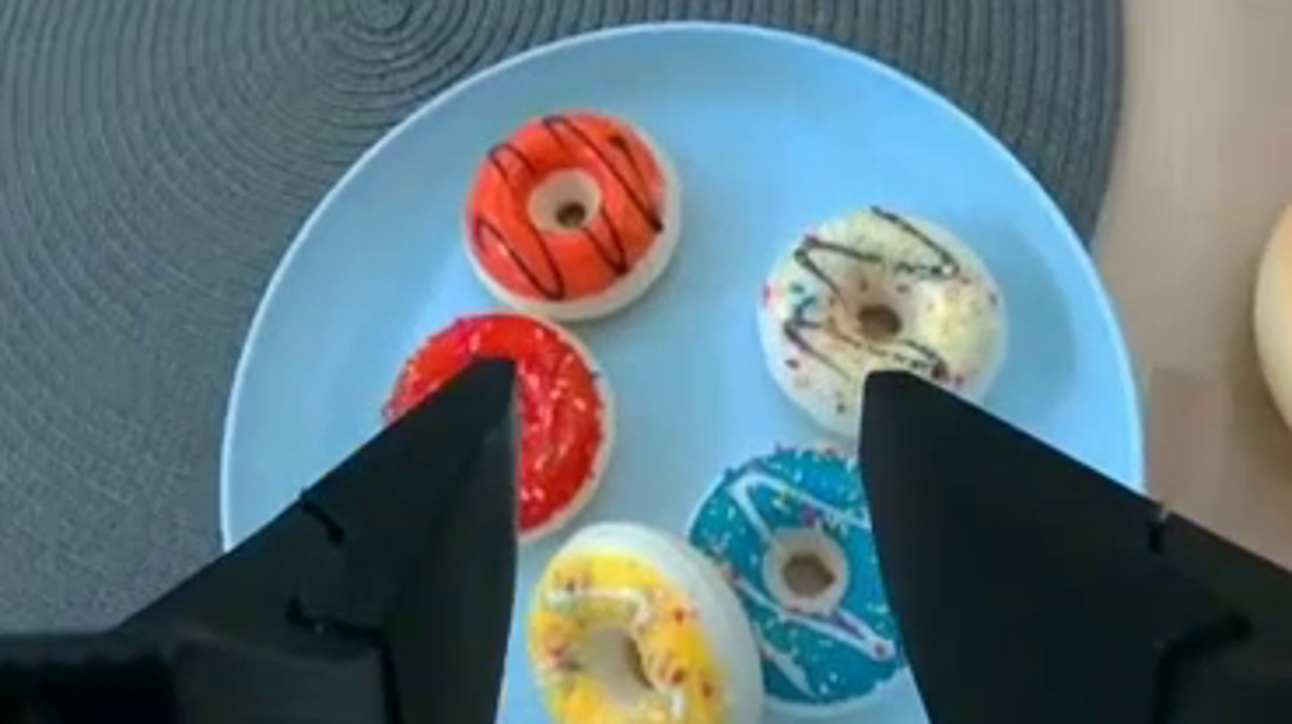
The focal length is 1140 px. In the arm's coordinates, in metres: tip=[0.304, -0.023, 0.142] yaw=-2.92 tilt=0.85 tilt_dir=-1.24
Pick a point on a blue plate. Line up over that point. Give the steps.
Blue plate: pixel (313, 417)
Spot straight below the gripper: (735, 595)
Error right in the image ≈ -0.092 m
Error up in the image ≈ 0.046 m
Image right, in the arm's axes = (cos(yaw), sin(yaw)) = (cos(-2.92), sin(-2.92)) = (-0.976, -0.220)
Image up, in the arm's axes = (-sin(yaw), cos(yaw)) = (0.220, -0.976)
Move = error right × image right + error up × image up = -0.092 × (-0.976, -0.220) + 0.046 × (0.220, -0.976) = (0.100, -0.025) m
Goal = tip + move = (0.304, -0.023) + (0.100, -0.025) = (0.404, -0.048) m
Length of the move = √(0.100² + (-0.025)²) = 0.103 m
Lined up already (within 0.02 m)? 0.103 ≥ 0.02, so no
